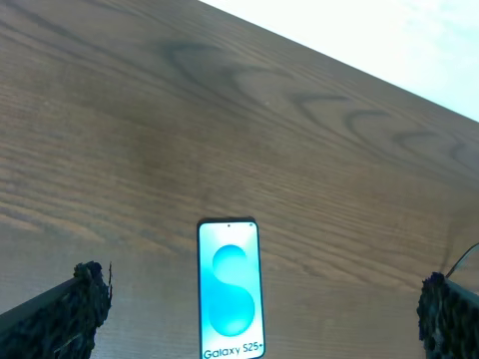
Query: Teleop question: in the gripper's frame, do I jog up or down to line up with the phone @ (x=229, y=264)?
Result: down
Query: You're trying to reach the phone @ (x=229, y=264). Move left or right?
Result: left
